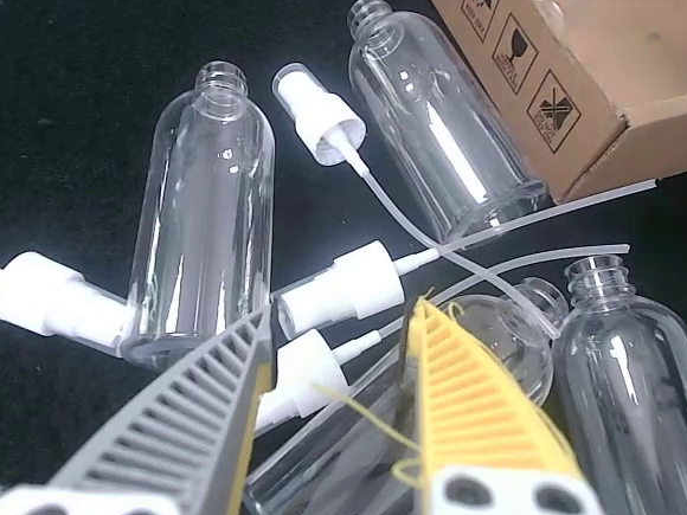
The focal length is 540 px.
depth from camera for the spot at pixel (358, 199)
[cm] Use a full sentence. The distance from the camera to the spot at pixel (358, 199) is 22 centimetres.
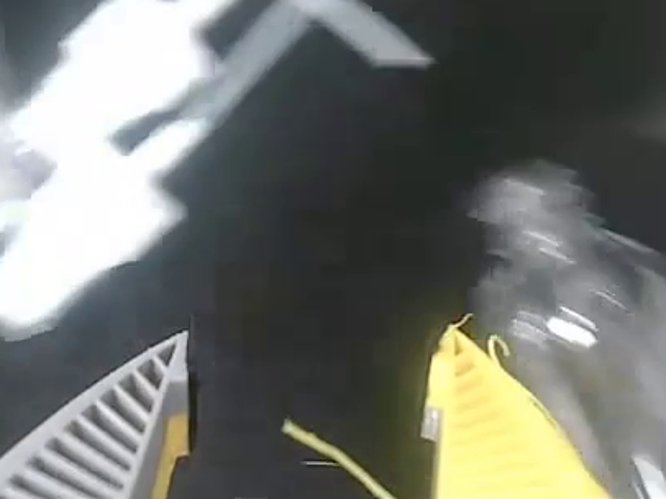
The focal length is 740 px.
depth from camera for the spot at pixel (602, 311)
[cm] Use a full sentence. The distance from the camera to the spot at pixel (602, 311) is 18 centimetres.
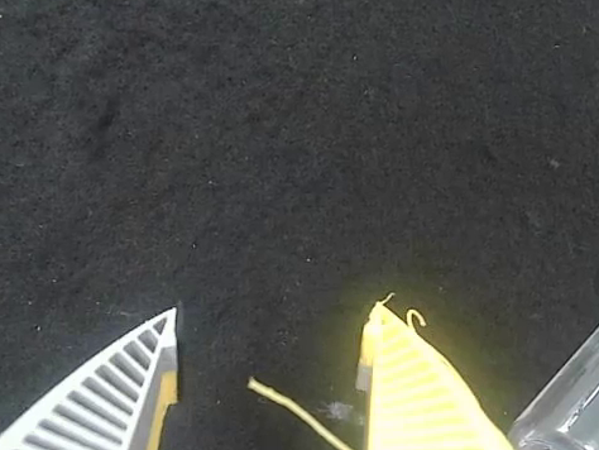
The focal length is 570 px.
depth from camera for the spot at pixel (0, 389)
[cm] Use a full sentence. The distance from the camera to the spot at pixel (0, 389) is 16 centimetres.
